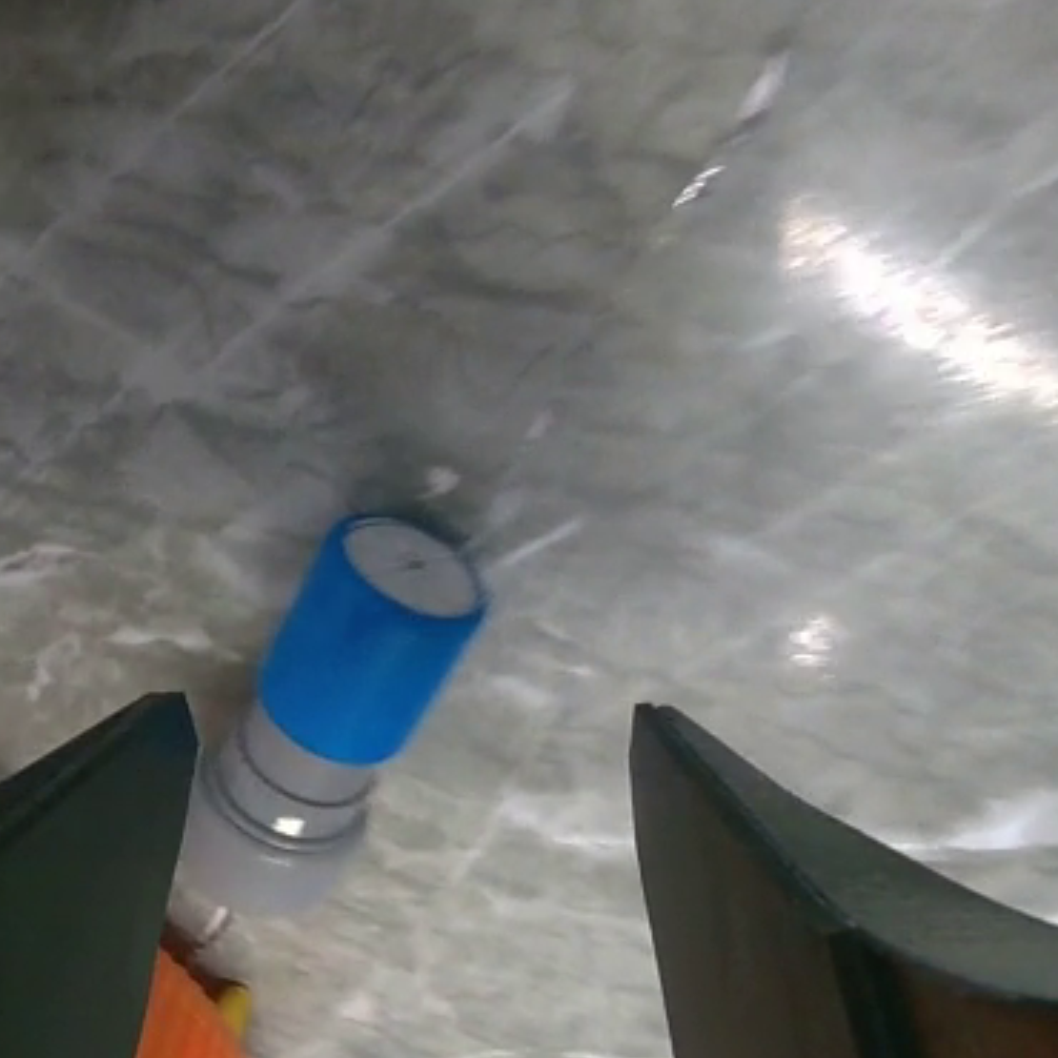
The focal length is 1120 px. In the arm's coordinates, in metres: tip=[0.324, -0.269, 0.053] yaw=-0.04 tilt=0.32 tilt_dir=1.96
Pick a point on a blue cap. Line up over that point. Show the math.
Blue cap: pixel (390, 607)
Where the gripper would land: (431, 647)
Offset right in the picture: about -0.005 m
Offset up in the picture: about 0.008 m
Picture right, in the arm's axes = (cos(yaw), sin(yaw)) = (cos(-0.04), sin(-0.04)) = (0.999, -0.040)
Picture up, in the arm's axes = (-sin(yaw), cos(yaw)) = (0.040, 0.999)
Move = offset right * picture right + offset up * picture up = -0.005 * (0.999, -0.040) + 0.008 * (0.040, 0.999) = (-0.005, 0.008) m
New position = tip + move = (0.324, -0.269) + (-0.005, 0.008) = (0.319, -0.261) m
Distance to move = sqrt((-0.005)^2 + 0.008^2) = 0.009 m
Lined up already (within 0.02 m)? 0.009 < 0.02, so yes
